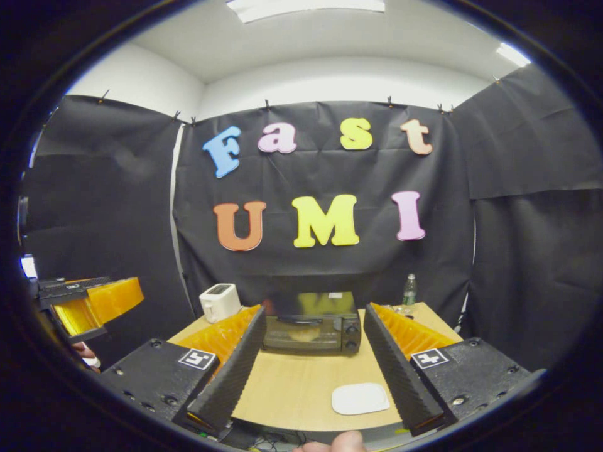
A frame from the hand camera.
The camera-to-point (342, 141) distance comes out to 43.1 inches.
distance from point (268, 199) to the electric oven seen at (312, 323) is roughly 31.2 inches
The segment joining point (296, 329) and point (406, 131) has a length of 53.5 inches.
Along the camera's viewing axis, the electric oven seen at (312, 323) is 22.0 inches out.
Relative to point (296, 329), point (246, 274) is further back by 20.4 inches.
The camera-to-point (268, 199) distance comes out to 44.1 inches.
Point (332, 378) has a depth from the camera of 16.4 inches.
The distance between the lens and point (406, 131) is 40.6 inches.
